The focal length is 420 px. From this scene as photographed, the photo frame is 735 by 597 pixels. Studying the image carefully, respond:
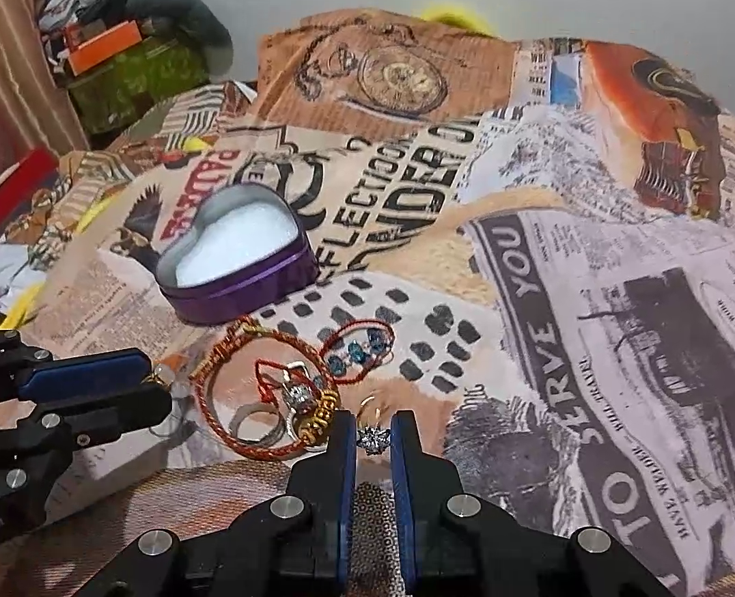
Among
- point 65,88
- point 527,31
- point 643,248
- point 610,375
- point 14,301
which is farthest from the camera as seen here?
point 65,88

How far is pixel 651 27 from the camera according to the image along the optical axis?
2.866ft

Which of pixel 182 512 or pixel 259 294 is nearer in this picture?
pixel 182 512

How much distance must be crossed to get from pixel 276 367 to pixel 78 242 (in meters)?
0.33

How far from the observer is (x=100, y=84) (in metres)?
1.23

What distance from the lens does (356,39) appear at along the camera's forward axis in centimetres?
54.6

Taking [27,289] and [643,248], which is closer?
[643,248]

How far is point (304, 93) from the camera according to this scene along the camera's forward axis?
53.1cm

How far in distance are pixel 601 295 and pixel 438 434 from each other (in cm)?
12.6

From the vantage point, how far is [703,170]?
14.70 inches

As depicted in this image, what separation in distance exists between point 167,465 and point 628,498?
177mm

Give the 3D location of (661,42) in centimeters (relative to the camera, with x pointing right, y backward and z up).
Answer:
(91.0, -89.0, 81.5)

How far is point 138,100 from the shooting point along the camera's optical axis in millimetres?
1095

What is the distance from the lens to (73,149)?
144.1 cm

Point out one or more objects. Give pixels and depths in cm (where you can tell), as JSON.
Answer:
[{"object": "blue-bead bracelet", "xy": [358, 352]}, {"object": "red cord bracelet", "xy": [249, 410]}, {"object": "printed bedspread", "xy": [618, 294], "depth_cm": 20.4}]

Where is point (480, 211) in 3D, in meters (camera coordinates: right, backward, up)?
(0.065, -0.236, 0.051)

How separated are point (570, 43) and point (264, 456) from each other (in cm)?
80.9

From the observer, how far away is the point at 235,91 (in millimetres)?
932
